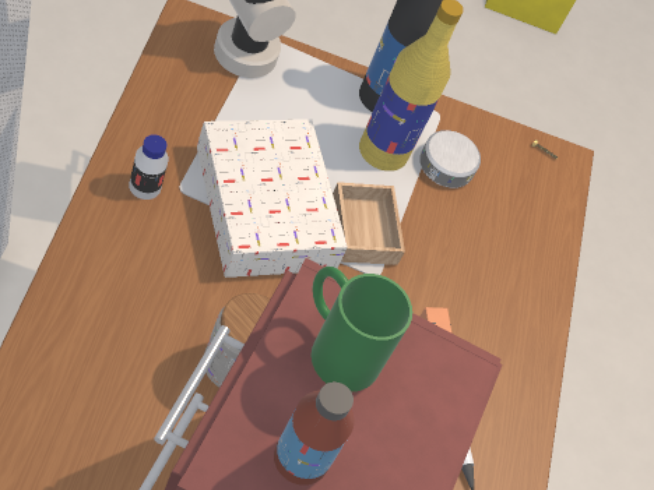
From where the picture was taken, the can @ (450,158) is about 180 cm away.
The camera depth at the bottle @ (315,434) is 107 cm.
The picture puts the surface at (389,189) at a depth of 174 cm.
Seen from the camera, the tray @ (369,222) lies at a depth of 174 cm.
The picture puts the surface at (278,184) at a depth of 166 cm.
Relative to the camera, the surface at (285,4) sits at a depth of 174 cm.
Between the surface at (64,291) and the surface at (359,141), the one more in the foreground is the surface at (64,291).
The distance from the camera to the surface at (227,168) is 166 cm.
